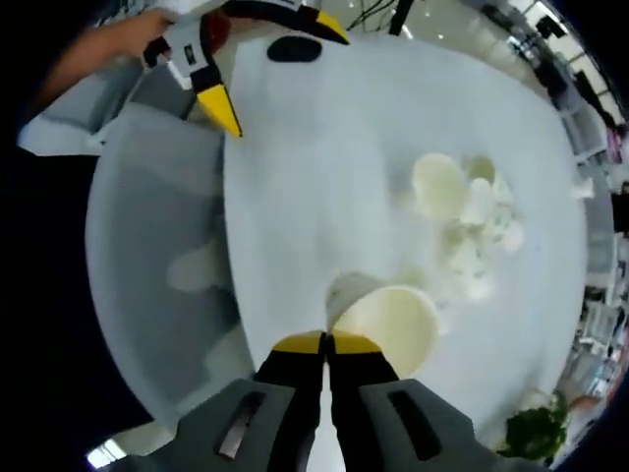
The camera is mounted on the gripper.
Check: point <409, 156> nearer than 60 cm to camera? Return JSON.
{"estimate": true}

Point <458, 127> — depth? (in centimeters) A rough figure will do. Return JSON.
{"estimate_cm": 27}

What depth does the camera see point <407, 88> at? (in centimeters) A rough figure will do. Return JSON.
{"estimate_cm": 27}

